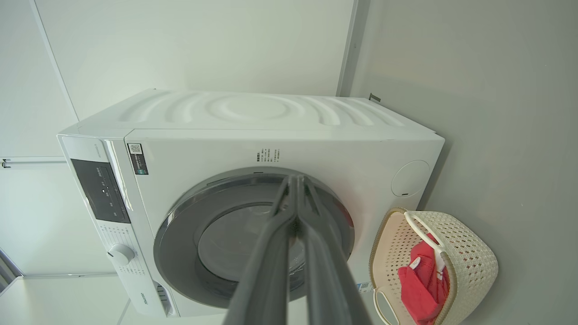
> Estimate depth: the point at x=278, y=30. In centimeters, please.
60.6
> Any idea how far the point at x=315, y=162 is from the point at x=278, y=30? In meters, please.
0.467
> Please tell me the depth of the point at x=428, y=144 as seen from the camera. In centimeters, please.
33.9
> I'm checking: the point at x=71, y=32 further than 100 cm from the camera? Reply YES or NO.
NO
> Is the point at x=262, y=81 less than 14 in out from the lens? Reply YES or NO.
NO
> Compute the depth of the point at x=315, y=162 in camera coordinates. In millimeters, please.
318
